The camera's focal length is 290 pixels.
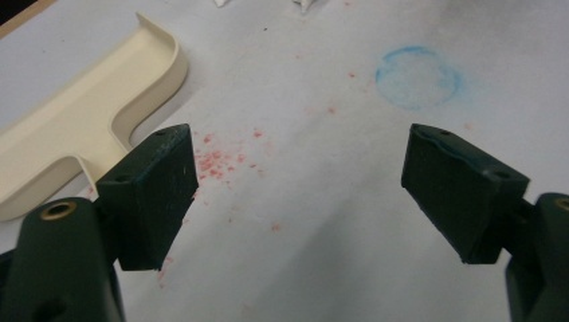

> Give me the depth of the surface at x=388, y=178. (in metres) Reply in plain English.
0.145 m or so.
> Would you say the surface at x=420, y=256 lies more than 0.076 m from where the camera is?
yes
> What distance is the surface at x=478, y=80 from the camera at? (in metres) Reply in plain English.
The camera is 0.161 m from the surface at x=478, y=80.
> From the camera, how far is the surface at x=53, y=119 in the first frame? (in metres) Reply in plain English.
0.225 m or so.
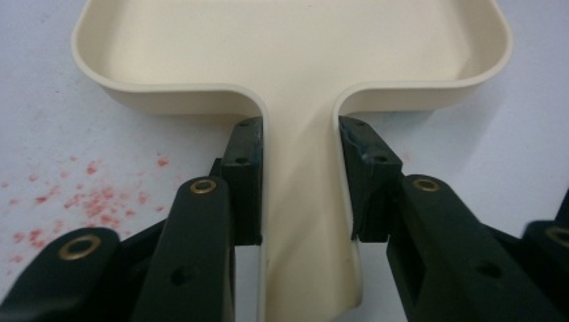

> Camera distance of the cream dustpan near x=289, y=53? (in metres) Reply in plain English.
0.124 m.
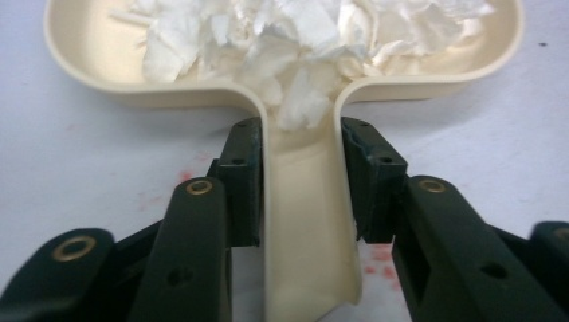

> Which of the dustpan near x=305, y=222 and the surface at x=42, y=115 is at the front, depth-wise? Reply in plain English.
The dustpan near x=305, y=222, I think.
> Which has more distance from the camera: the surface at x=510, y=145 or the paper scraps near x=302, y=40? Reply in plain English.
The surface at x=510, y=145 is deeper.
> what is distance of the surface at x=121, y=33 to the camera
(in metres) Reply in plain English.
It's roughly 0.113 m from the lens.
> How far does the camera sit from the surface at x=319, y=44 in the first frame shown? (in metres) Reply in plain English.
Depth: 0.202 m.
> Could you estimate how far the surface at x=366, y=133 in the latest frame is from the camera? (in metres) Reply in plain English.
Maybe 0.085 m.
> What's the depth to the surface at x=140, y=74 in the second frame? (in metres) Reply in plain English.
Around 0.118 m.
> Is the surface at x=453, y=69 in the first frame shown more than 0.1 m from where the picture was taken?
yes
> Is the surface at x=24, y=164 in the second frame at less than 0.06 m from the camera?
no
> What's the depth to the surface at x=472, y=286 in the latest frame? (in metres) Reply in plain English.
It's 0.045 m away.
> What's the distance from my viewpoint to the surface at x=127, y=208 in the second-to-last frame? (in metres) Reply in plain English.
0.130 m.
